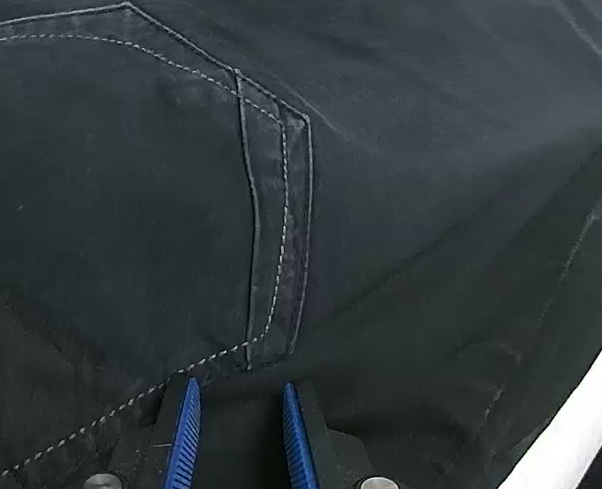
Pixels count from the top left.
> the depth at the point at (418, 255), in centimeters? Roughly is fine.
roughly 16 centimeters
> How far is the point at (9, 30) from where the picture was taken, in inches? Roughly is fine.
roughly 5 inches
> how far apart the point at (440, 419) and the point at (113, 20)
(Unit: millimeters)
roughly 164 millimeters
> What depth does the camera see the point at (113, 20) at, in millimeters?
roughly 143 millimeters
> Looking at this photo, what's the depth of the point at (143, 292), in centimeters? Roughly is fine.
roughly 12 centimeters
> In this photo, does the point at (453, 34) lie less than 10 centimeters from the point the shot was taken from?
no
